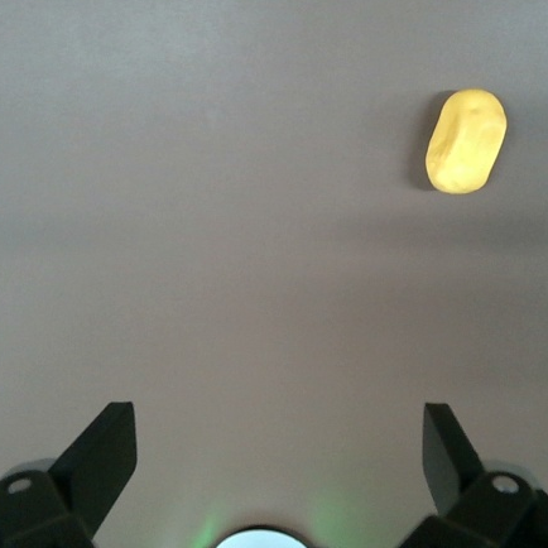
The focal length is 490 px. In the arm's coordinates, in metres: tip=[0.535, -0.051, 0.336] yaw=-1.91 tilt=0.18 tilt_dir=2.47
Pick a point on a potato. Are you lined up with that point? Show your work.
Potato: pixel (466, 140)
Where the gripper would land: (320, 225)
Offset right in the image ≈ 0.126 m
Offset up in the image ≈ 0.083 m
Image right, in the arm's axes = (cos(yaw), sin(yaw)) = (cos(-1.91), sin(-1.91)) = (-0.333, -0.943)
Image up, in the arm's axes = (-sin(yaw), cos(yaw)) = (0.943, -0.333)
Move = offset right × image right + offset up × image up = 0.126 × (-0.333, -0.943) + 0.083 × (0.943, -0.333) = (0.036, -0.146) m
Goal = tip + move = (0.535, -0.051) + (0.036, -0.146) = (0.571, -0.197) m
Distance to move = √(0.036² + (-0.146)²) = 0.150 m
Lined up (within 0.02 m)? 0.150 ≥ 0.02, so no
